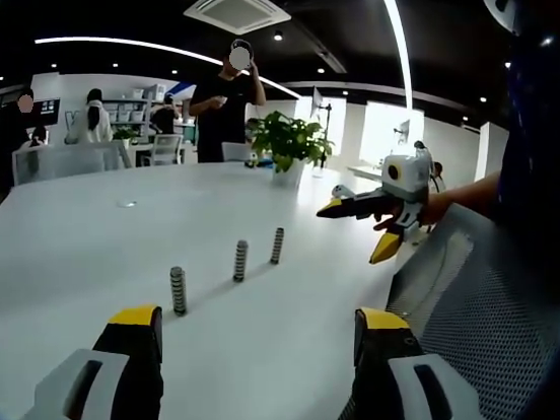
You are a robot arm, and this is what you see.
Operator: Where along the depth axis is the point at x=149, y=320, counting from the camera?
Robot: It's about 78 mm away.
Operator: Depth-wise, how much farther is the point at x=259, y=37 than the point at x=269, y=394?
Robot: The gap is 2964 mm.
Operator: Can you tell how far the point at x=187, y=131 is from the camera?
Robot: Maybe 3908 mm.
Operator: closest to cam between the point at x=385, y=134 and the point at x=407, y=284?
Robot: It's the point at x=407, y=284.
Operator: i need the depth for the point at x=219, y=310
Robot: Approximately 213 mm.
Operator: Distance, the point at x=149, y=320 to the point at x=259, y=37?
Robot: 4508 mm
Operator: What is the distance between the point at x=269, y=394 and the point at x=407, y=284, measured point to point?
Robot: Looks like 265 mm.
